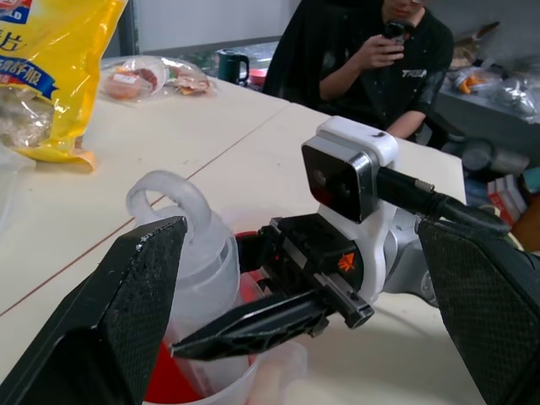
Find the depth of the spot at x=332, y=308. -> 16.4 centimeters
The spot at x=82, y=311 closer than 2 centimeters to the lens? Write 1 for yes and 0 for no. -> 0
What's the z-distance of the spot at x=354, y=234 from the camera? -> 18.9 centimeters
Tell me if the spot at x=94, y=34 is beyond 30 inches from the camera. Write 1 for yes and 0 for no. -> 0
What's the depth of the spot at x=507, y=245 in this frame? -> 7.2 centimeters
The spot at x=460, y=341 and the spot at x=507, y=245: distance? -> 2.7 centimeters
